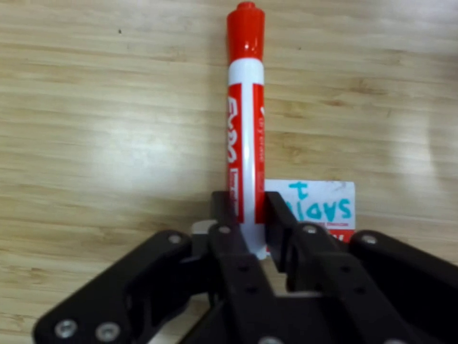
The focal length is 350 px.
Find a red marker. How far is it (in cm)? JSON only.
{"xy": [245, 18], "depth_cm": 16.0}
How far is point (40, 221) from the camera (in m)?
0.175
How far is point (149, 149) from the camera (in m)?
0.174
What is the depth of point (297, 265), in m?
0.127
